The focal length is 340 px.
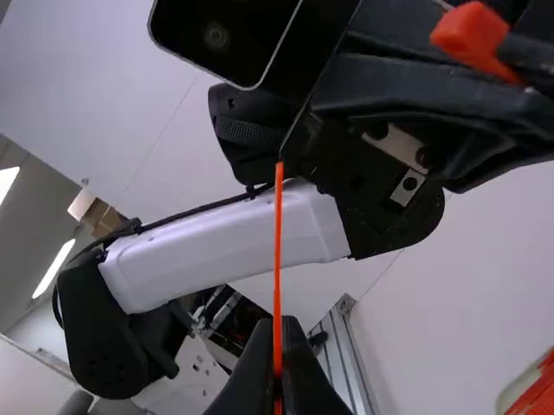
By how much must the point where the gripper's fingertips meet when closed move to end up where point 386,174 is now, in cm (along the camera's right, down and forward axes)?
(4.5, -5.0, 4.8)

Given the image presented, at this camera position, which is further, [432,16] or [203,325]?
[203,325]

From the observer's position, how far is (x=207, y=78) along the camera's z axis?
27.76 inches

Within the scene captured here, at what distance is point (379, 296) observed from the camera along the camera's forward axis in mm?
762

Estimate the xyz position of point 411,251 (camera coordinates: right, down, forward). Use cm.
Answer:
(30.2, 9.0, 76.6)

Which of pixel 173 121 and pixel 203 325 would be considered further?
pixel 203 325

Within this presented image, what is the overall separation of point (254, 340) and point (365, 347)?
0.69 metres

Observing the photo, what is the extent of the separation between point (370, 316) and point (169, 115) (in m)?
0.62

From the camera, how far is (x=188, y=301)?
5.673ft

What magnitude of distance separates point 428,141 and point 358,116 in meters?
0.03

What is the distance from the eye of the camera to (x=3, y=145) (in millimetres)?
2510

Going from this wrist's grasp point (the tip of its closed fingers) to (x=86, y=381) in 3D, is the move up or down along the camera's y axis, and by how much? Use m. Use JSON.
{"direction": "down", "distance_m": 0.102}

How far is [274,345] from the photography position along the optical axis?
74 mm

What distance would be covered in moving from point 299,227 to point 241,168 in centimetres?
5.5

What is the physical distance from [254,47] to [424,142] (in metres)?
0.07

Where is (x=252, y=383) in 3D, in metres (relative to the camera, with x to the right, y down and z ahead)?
(-0.005, 0.031, 0.060)

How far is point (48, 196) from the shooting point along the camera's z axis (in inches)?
131.22

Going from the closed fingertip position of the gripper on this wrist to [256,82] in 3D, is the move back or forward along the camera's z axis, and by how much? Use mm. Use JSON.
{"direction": "forward", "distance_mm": 27}

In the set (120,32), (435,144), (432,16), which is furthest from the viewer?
(120,32)

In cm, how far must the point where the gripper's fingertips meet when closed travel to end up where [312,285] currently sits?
75.6

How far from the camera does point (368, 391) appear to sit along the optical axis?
59.0cm

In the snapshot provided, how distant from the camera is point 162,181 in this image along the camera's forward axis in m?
0.77

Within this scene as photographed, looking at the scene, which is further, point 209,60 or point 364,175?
point 364,175

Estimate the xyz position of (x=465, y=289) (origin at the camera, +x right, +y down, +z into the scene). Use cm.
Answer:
(31.1, 12.9, 56.1)

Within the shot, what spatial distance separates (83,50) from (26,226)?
3.35 meters

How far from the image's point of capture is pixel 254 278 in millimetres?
829

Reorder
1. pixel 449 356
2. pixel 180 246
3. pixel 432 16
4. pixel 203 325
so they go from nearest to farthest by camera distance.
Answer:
pixel 432 16
pixel 180 246
pixel 449 356
pixel 203 325
